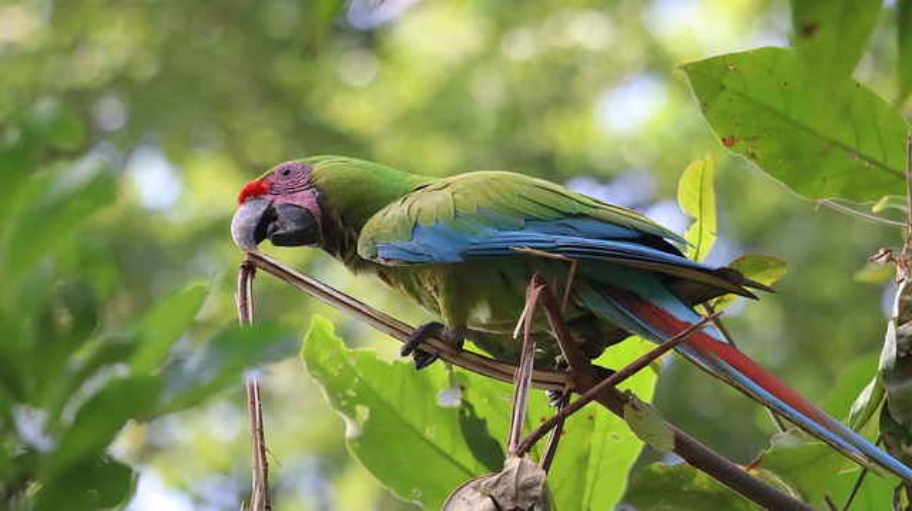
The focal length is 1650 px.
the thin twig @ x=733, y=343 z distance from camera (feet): 5
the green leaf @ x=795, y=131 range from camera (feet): 6
